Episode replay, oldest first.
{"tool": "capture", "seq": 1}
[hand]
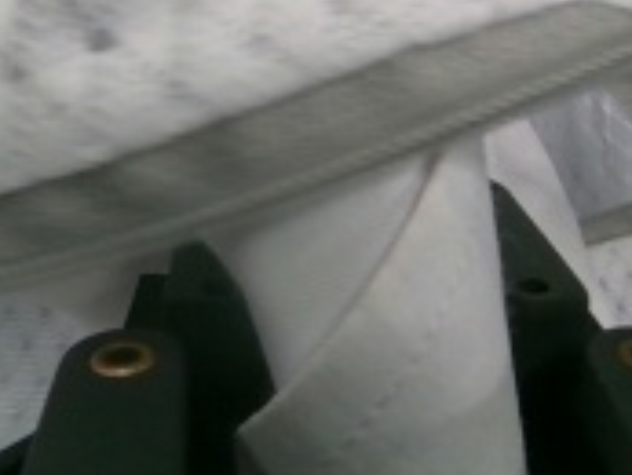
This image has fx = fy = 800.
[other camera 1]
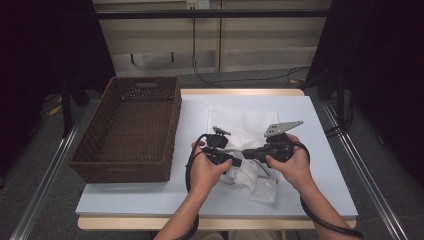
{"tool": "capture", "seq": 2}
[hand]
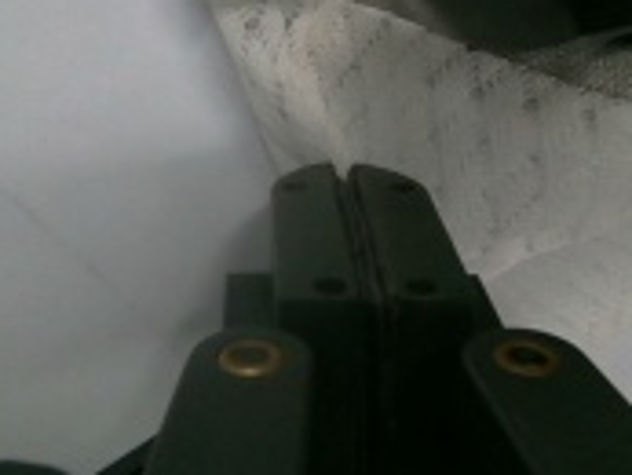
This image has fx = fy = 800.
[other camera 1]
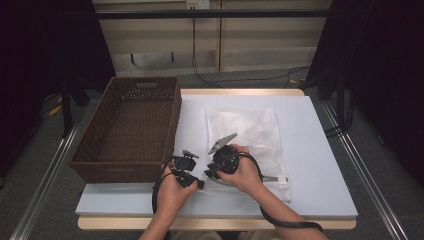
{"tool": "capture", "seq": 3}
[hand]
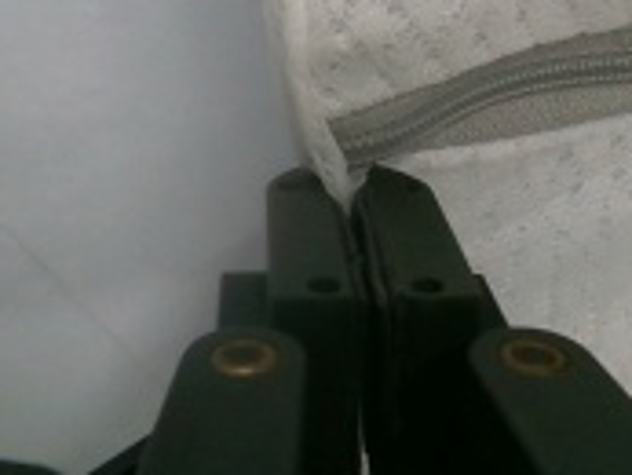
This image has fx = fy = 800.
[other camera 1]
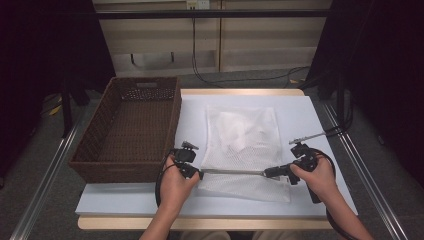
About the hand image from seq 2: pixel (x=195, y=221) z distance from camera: 112 millimetres
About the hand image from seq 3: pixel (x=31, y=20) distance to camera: 118 millimetres
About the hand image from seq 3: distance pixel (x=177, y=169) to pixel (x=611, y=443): 82 millimetres
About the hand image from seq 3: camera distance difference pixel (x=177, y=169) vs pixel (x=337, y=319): 48 millimetres
